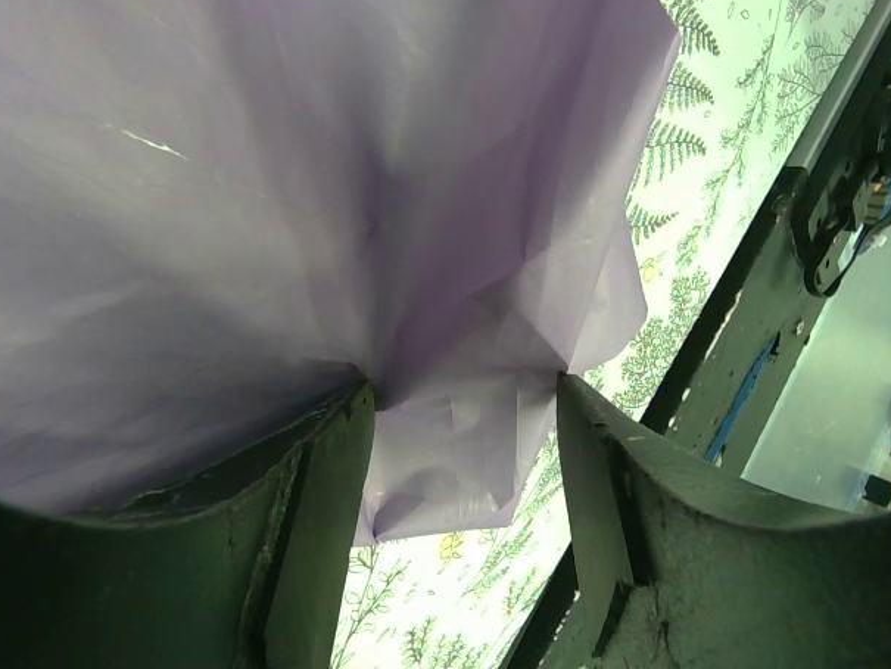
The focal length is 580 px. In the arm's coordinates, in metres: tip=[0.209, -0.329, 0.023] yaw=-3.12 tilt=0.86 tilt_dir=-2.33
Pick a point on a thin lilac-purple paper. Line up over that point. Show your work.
Thin lilac-purple paper: pixel (274, 181)
Spot straight below the gripper: (457, 393)
Error right in the picture ≈ -0.038 m
Error up in the picture ≈ 0.055 m
Picture right, in the arm's axes = (cos(yaw), sin(yaw)) = (cos(-3.12), sin(-3.12)) = (-1.000, -0.022)
Picture up, in the arm's axes = (-sin(yaw), cos(yaw)) = (0.022, -1.000)
Move = error right × picture right + error up × picture up = -0.038 × (-1.000, -0.022) + 0.055 × (0.022, -1.000) = (0.039, -0.054) m
Target = tip + move = (0.209, -0.329) + (0.039, -0.054) = (0.248, -0.383) m
Distance to move = √(0.039² + (-0.054)²) = 0.067 m
Lined up already (within 0.02 m)? 0.067 ≥ 0.02, so no
